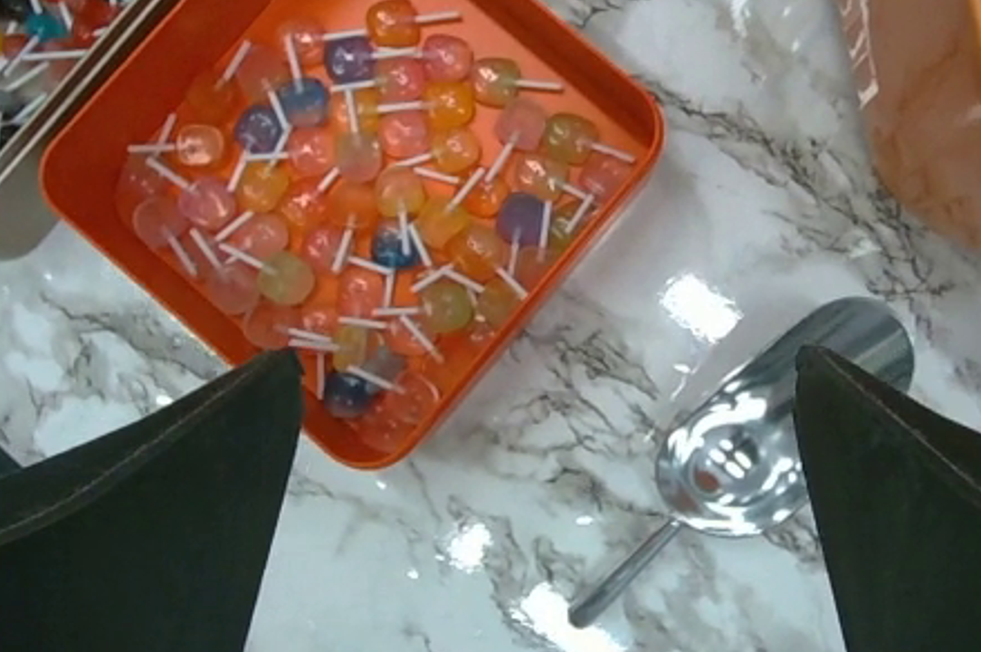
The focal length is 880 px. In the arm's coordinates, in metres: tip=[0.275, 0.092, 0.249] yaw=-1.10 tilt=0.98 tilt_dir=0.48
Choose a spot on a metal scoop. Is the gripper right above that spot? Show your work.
Metal scoop: pixel (725, 465)
Spot straight below the gripper: (573, 356)
Error right in the picture ≈ 0.063 m
Error up in the picture ≈ -0.044 m
Picture right, in the arm's axes = (cos(yaw), sin(yaw)) = (cos(-1.10), sin(-1.10)) = (0.454, -0.891)
Picture up, in the arm's axes = (-sin(yaw), cos(yaw)) = (0.891, 0.454)
Move = error right * picture right + error up * picture up = 0.063 * (0.454, -0.891) + (-0.044) * (0.891, 0.454) = (-0.011, -0.076) m
Target = tip + move = (0.275, 0.092) + (-0.011, -0.076) = (0.264, 0.016) m
Length of the move = sqrt((-0.011)^2 + (-0.076)^2) = 0.077 m
Lined up (within 0.02 m)? 0.077 >= 0.02, so no
